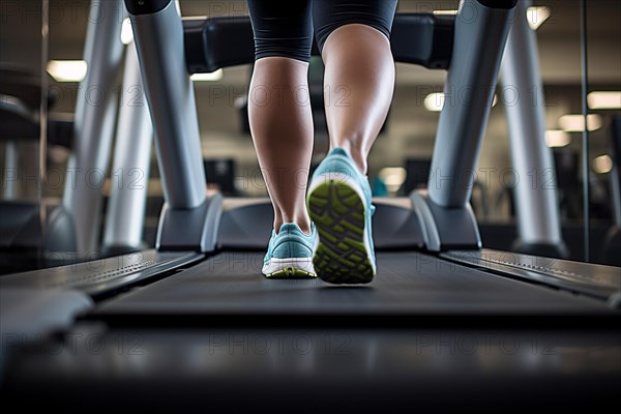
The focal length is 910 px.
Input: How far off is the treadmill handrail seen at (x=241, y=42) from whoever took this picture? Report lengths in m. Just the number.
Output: 2.04
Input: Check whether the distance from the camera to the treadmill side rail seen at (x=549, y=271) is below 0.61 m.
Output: No.
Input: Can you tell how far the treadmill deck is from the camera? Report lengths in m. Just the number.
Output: 1.20
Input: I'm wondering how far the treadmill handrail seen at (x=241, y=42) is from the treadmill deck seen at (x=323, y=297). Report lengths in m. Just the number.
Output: 0.99
